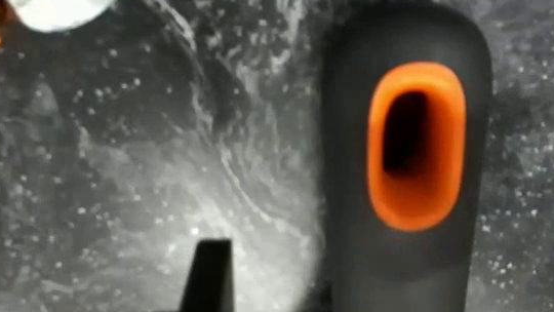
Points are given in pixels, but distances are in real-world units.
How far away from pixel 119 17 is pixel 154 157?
35mm

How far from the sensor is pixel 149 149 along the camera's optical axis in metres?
0.181

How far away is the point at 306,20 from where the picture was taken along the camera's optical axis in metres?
0.169

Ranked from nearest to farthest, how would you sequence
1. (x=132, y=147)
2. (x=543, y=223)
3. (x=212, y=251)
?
(x=212, y=251), (x=132, y=147), (x=543, y=223)

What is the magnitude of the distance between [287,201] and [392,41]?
5.6 centimetres

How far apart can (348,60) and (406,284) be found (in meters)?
0.053

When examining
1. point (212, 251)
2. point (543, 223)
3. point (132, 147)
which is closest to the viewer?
point (212, 251)

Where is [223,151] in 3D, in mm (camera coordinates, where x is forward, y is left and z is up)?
(183, 13, 1)

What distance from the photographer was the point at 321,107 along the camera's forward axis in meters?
0.168

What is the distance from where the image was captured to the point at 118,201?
0.187 meters

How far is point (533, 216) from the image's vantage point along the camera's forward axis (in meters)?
0.201

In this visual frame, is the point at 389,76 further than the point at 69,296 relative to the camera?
No

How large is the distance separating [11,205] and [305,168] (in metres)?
0.072

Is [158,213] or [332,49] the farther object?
[158,213]

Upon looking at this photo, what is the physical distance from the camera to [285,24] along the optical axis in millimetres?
169

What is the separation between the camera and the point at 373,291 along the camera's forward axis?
173mm

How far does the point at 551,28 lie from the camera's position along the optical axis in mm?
175

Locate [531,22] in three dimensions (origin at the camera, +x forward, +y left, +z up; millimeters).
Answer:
(174, -59, 31)

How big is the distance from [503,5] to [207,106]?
72mm

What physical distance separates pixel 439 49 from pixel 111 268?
0.333ft

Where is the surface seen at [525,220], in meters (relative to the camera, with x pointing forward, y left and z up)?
(0.202, -0.067, -0.017)

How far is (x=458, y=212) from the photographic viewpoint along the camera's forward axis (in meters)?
0.167
